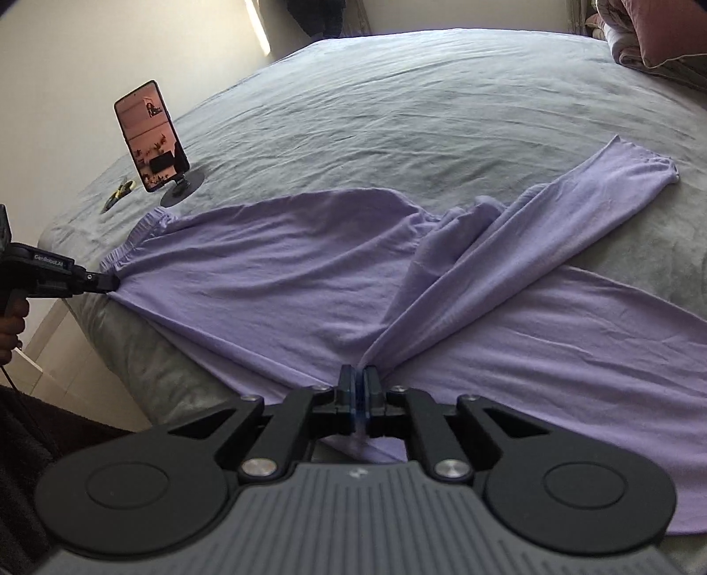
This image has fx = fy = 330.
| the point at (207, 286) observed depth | 24.8 centimeters. |
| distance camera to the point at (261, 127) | 54.1 centimeters. |
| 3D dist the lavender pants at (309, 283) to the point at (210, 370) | 8.9 centimeters. |
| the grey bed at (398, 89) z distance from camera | 50.6 centimeters. |
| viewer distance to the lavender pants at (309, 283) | 22.1 centimeters. |
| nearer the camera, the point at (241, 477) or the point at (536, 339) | The point at (241, 477). |
